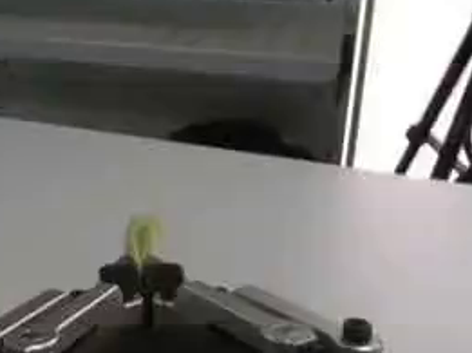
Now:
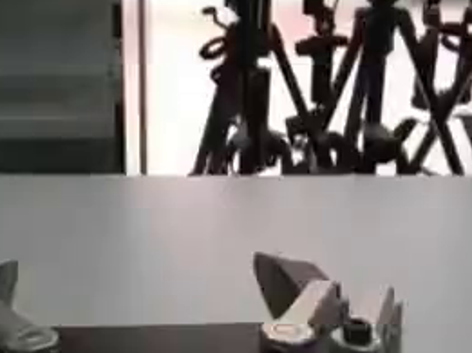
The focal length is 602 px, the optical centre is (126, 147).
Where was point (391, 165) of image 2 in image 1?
out of view
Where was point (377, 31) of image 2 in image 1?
out of view
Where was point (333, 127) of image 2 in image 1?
out of view
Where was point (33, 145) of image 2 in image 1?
[231, 75]
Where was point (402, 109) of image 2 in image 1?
out of view
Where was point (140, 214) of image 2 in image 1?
[394, 244]
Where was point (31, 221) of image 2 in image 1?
[240, 233]
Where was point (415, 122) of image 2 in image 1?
out of view
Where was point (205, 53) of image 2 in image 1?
out of view
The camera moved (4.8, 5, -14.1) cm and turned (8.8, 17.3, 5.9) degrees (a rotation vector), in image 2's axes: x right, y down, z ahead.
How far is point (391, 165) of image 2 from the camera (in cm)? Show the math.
In image 1: out of view, so can't triangulate
Estimated depth ≈ 125.9 cm
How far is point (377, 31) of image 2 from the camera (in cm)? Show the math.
In image 1: out of view, so can't triangulate
Estimated depth ≈ 117.2 cm
